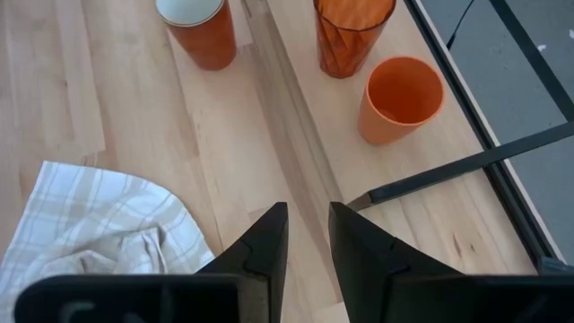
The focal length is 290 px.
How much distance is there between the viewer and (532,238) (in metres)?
0.380

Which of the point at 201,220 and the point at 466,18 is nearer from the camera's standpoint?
the point at 201,220

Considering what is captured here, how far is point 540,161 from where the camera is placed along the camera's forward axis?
1.245 metres

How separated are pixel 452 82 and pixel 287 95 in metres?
0.247

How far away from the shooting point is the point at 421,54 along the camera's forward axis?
1.357 ft

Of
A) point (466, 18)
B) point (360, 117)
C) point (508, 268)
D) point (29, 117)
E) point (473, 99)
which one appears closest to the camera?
point (360, 117)

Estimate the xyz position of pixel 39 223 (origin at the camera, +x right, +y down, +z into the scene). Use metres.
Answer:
(-0.356, 0.087, 0.421)

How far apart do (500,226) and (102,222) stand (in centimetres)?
53.8

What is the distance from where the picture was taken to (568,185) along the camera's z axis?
1213 mm

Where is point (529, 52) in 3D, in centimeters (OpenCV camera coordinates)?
(116.8, -53.3, 138.2)

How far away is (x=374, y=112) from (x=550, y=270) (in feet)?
1.011

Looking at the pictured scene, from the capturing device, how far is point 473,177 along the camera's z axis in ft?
1.368

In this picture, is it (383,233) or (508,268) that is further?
(508,268)

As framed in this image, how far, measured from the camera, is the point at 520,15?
4.709ft

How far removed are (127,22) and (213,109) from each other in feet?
0.779

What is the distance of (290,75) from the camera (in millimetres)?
471

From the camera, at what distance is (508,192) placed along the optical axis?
398 mm
